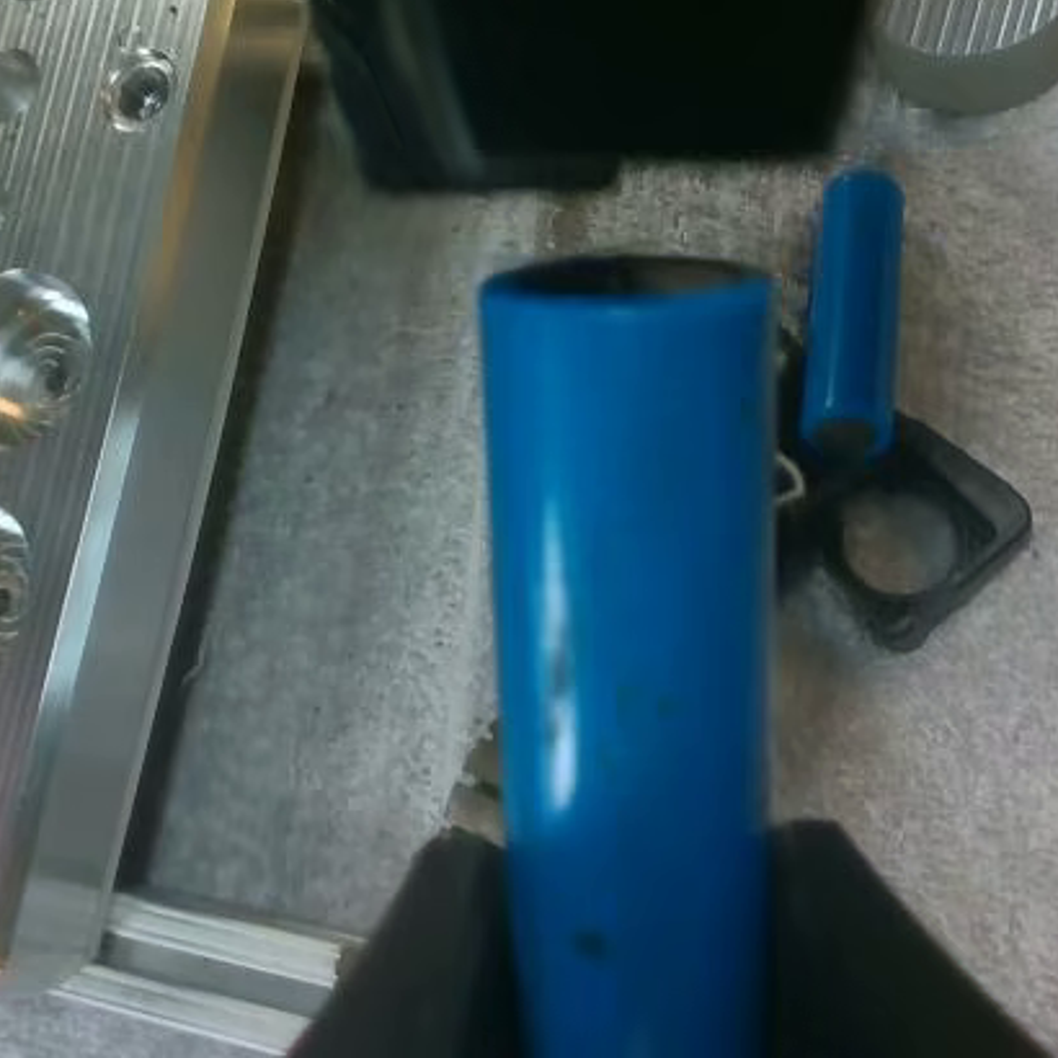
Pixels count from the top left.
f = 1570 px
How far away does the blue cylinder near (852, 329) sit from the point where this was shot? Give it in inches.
Along the camera's viewing axis, the blue cylinder near (852, 329) is 12 in out.
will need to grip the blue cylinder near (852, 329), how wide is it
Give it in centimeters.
A gripper closing on the blue cylinder near (852, 329) needs an opening of about 2 cm.
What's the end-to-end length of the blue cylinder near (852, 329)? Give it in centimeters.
In the real world, the longest dimension of the blue cylinder near (852, 329) is about 6 cm.
